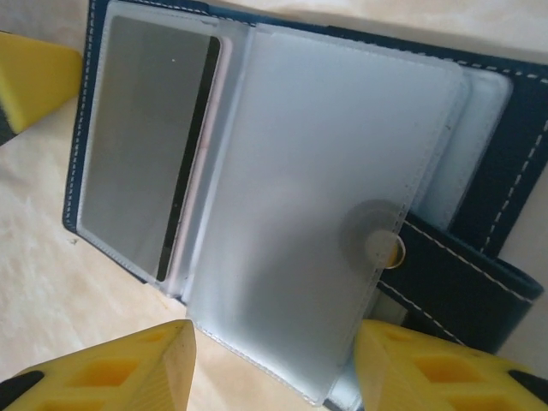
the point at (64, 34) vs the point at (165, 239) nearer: the point at (165, 239)
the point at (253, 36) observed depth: 3.8 in
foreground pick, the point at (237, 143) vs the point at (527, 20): the point at (527, 20)
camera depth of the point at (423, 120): 3.0 in
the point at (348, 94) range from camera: 3.4 in
